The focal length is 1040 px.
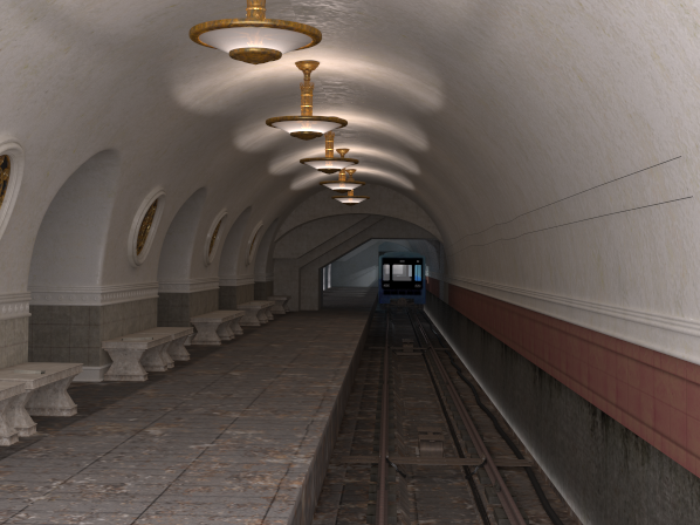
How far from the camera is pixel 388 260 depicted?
158 ft

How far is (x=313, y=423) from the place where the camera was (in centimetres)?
1012

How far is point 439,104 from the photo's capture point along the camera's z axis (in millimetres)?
12890

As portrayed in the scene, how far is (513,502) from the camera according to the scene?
1047cm

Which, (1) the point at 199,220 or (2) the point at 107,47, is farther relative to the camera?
(1) the point at 199,220

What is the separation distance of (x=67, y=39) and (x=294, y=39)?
85.2 inches

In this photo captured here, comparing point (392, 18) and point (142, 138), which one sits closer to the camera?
point (392, 18)

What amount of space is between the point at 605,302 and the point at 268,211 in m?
18.9

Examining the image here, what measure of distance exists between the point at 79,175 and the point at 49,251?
1242 millimetres

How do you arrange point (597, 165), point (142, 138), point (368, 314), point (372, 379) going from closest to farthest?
point (597, 165), point (142, 138), point (372, 379), point (368, 314)

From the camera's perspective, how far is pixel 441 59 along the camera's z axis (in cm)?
1033

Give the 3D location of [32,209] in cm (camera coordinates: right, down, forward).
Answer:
(-321, -54, 1037)

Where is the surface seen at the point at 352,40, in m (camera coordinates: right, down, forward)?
(0.03, -2.40, 11.13)

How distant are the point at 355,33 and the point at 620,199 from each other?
4.08 metres

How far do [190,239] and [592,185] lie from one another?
11.9 m

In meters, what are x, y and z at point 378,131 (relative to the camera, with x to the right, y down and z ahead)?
(0.51, -2.34, 18.53)

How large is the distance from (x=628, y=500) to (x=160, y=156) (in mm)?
7992

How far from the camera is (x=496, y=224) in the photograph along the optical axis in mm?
15864

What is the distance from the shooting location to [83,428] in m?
9.65

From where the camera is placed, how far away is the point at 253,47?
7592 millimetres

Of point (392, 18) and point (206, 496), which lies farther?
point (392, 18)

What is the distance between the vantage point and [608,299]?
8.83 metres

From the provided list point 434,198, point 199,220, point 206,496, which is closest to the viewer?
point 206,496
